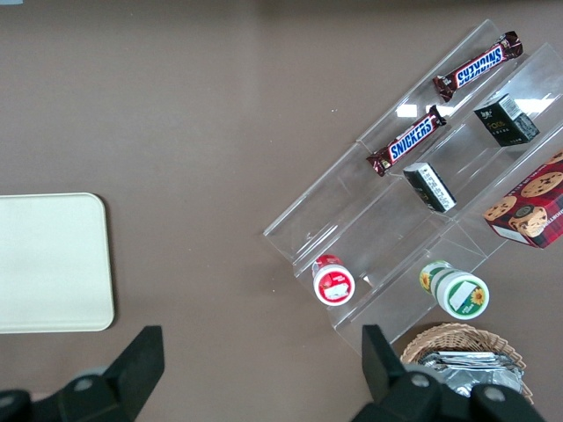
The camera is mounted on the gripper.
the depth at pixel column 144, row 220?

Approximately 24.6 in

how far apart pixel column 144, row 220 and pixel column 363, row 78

Approximately 17.9 in

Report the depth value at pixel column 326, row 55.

Approximately 23.3 in

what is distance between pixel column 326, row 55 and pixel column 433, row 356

Approximately 21.6 in

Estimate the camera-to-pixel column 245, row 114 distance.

Approximately 23.8 in

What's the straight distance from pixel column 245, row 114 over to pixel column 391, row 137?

Approximately 10.0 in

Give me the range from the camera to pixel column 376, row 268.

Approximately 24.3 in

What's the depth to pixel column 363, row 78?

Approximately 23.5 in

